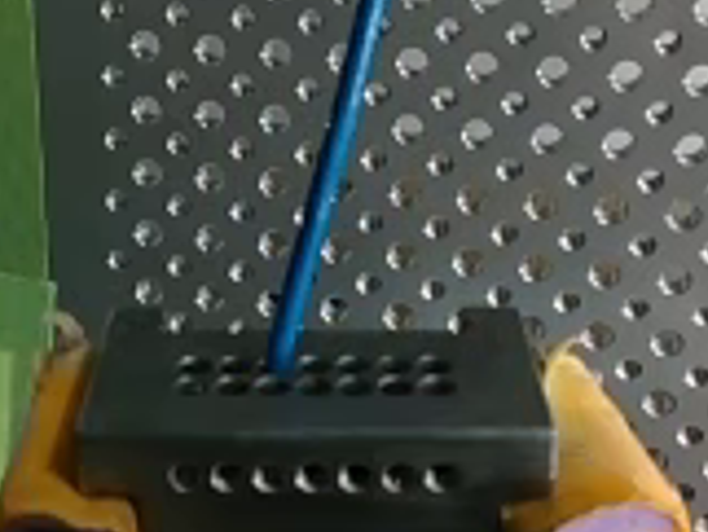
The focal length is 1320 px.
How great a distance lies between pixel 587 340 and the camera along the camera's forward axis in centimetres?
40.5

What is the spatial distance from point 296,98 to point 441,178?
49 millimetres

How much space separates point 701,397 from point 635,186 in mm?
70

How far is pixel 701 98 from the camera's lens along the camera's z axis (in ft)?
1.22

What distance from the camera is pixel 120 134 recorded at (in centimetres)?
40.1

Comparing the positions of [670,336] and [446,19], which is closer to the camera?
[446,19]

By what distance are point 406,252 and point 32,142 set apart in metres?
0.12

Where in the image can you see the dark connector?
(314, 411)

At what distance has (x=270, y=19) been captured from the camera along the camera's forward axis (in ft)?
1.25

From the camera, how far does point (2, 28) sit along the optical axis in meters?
0.39

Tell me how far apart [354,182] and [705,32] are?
10.8cm

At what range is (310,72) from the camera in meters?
0.38

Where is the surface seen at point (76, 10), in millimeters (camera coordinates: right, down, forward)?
(-82, -76, 387)

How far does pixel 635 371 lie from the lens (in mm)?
409

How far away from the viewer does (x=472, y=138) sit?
38.9 cm

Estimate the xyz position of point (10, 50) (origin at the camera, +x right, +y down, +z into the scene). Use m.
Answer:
(-0.104, -0.065, 0.394)

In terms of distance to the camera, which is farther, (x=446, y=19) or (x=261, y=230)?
(x=261, y=230)
